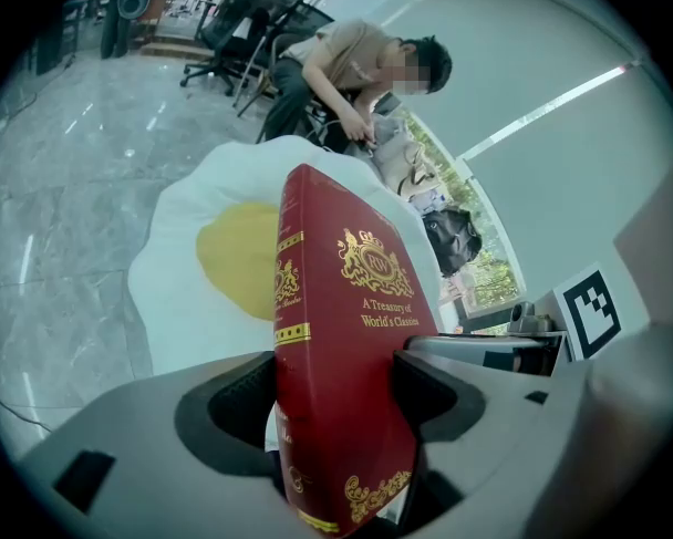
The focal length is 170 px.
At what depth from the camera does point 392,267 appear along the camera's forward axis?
4.90 inches

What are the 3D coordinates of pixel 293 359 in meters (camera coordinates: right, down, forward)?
(-0.018, 0.038, 0.065)

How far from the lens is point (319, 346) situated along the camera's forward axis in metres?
0.067

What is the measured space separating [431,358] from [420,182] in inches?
35.58

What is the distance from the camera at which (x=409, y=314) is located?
4.54 inches

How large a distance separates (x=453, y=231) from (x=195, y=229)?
3.287ft

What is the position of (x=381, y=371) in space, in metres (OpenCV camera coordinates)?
(0.024, 0.055, 0.081)

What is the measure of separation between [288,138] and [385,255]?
0.586 m

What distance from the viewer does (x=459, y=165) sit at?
67.5cm

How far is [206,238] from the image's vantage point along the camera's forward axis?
0.341 meters

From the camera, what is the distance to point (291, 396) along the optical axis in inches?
2.35

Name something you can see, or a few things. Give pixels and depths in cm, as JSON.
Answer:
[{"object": "book", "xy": [338, 355], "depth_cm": 7.0}]

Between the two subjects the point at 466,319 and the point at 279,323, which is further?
the point at 466,319

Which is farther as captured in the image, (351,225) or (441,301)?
(441,301)

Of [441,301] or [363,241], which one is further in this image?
[441,301]

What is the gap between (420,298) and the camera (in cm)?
13.3

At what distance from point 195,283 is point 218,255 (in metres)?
0.085

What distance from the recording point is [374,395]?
2.81 inches
